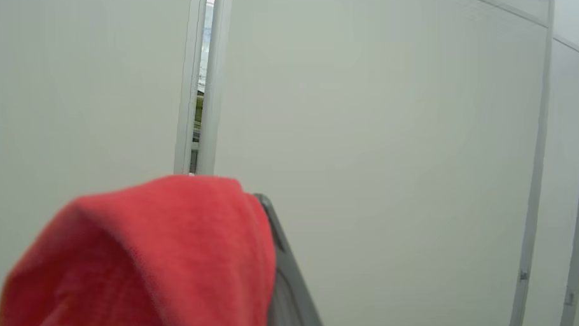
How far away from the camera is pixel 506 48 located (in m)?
0.911

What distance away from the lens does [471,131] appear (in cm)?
87.3

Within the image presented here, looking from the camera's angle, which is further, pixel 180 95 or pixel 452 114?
pixel 452 114

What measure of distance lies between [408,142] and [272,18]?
1.393 feet

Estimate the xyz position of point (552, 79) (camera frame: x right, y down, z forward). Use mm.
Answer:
(751, -237, 980)

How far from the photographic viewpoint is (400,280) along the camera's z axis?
800mm

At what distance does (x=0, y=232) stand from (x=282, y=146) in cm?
53.1

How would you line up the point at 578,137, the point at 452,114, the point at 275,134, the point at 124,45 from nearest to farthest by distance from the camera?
the point at 124,45 → the point at 275,134 → the point at 452,114 → the point at 578,137

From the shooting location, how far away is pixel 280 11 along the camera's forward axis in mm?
650

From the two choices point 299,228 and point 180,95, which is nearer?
point 180,95

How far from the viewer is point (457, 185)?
86.3 cm

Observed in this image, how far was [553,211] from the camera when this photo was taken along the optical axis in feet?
3.234

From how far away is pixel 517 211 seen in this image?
967 millimetres

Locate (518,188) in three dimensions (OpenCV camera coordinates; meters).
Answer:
(0.657, 0.074, 0.963)

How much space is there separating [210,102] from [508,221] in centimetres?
90.2

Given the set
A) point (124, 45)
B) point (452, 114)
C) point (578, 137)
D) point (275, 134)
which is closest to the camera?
point (124, 45)

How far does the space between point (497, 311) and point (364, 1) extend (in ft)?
3.103

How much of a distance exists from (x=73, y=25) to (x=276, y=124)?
1.323 feet

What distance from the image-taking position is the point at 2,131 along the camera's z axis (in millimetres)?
452

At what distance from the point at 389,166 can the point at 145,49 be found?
58.4 centimetres

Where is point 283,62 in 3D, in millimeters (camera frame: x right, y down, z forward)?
(-16, -205, 656)

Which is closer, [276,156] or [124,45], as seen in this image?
[124,45]

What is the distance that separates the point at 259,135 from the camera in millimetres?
641
